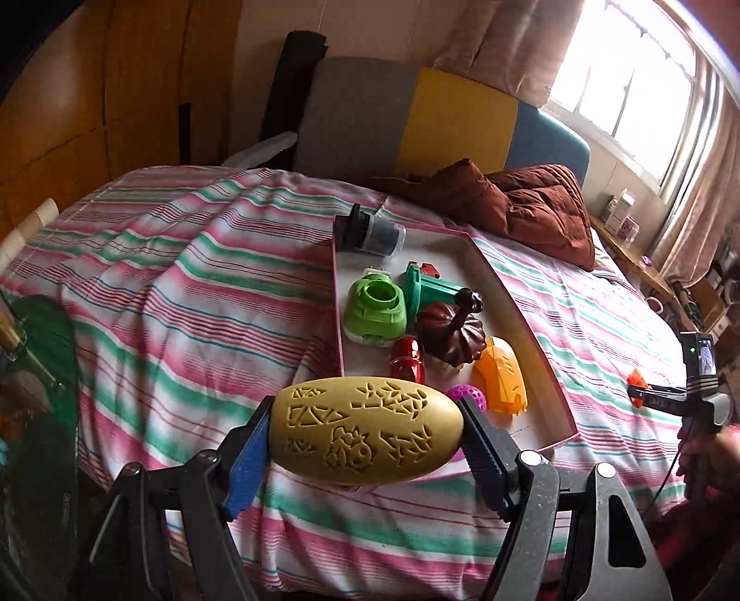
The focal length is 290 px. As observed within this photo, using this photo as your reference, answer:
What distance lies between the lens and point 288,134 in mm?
839

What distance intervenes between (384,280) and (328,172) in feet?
2.951

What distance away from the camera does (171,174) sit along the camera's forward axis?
46.6cm

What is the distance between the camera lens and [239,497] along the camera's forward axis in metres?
0.064

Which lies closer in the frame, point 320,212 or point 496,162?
point 320,212

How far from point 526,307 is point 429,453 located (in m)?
0.320

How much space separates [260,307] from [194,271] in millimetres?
102

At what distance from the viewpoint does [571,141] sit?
72.8 cm

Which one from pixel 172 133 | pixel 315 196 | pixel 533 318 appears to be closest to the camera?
pixel 533 318

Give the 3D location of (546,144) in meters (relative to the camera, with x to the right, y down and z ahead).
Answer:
(0.676, -0.675, 0.756)

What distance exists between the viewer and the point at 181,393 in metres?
0.178

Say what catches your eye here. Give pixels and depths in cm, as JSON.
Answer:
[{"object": "black jar", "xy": [377, 234], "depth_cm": 30.4}, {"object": "green toy", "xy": [375, 308], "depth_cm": 22.1}, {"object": "dark brown pumpkin", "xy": [451, 335], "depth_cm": 21.9}, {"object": "brown quilt", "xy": [509, 204], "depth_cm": 48.0}, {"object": "pink-rimmed tray", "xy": [528, 337], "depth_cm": 25.4}]

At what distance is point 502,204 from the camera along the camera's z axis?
45.0 centimetres

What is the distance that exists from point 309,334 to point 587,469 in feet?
0.973

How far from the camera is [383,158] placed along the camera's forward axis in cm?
89.3

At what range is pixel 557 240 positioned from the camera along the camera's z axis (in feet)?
1.529

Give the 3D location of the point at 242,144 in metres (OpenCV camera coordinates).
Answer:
(-0.629, -0.893, 1.118)

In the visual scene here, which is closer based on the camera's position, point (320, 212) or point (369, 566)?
point (369, 566)
